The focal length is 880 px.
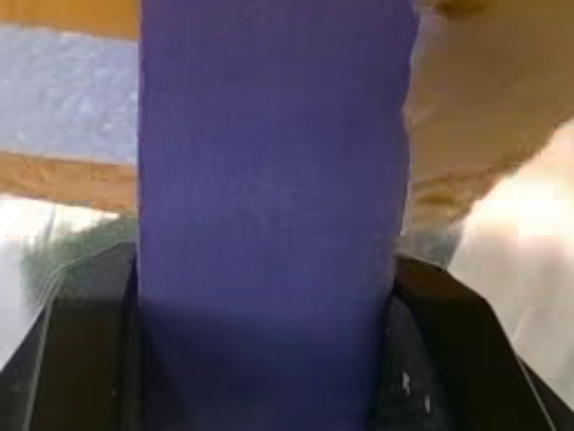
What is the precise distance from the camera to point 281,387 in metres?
0.081

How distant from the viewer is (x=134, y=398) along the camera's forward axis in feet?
0.235

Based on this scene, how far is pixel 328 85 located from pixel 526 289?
0.343m

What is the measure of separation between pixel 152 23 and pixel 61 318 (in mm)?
26

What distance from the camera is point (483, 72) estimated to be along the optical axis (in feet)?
0.275

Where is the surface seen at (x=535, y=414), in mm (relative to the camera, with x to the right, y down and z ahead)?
(19, 15, 71)

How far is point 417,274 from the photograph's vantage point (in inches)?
3.35

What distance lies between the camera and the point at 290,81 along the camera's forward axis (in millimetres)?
71

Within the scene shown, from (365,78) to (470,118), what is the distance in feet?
0.076

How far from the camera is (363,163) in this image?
0.245 ft

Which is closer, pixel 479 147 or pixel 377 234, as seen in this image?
pixel 377 234

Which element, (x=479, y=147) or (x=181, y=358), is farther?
(x=479, y=147)

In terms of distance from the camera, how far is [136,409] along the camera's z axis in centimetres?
7.1

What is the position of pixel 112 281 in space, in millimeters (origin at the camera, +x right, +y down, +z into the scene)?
(-16, 6, 81)

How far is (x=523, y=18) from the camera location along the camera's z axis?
3.01 inches

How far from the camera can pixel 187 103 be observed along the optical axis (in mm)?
71

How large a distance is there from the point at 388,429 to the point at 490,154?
3.9 cm

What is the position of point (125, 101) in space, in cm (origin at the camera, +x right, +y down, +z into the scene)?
(-1.6, -1.1, 8.4)
